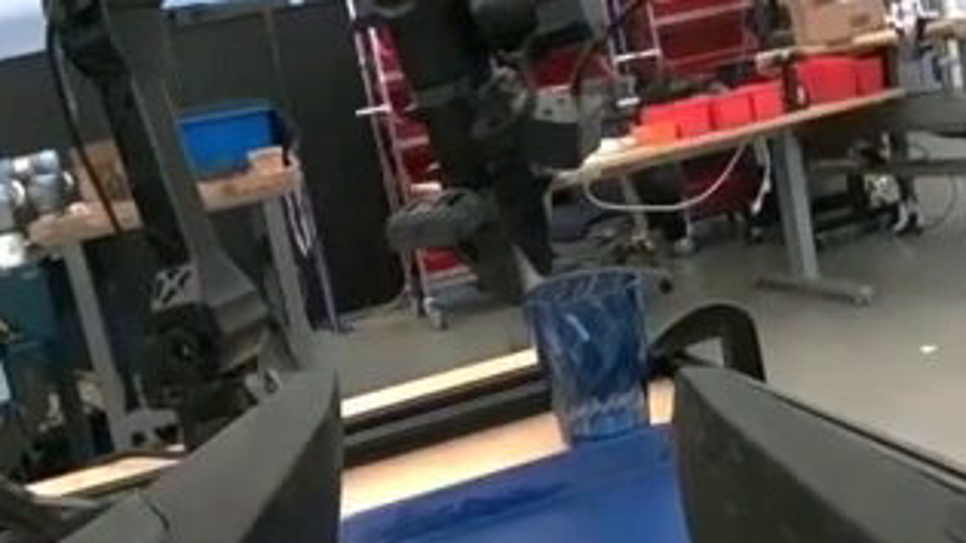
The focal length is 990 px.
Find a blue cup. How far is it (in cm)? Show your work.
Pixel: (584, 308)
Endpoints: (539, 365), (645, 344)
Size in pixels = √((645 − 539)² + (365 − 344)²) = 108 px
True size ≈ 7.5 cm
Distance from the camera = focal length × true size ÷ size in pixels = 990 × 7.5 ÷ 108 = 68.8 cm
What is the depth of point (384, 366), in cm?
356.8
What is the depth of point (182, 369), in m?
0.737
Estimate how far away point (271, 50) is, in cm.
398.8
